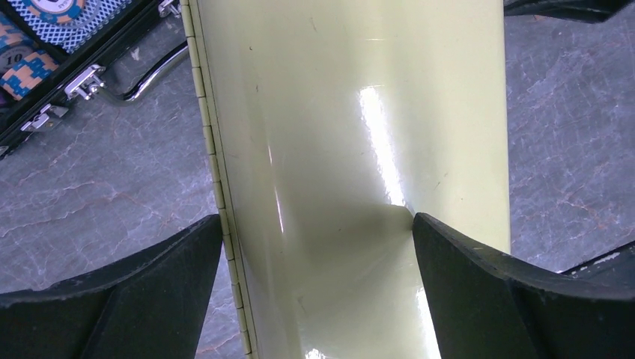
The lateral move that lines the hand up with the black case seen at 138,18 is 141 mm left.
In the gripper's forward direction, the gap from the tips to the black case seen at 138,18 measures 177 mm.
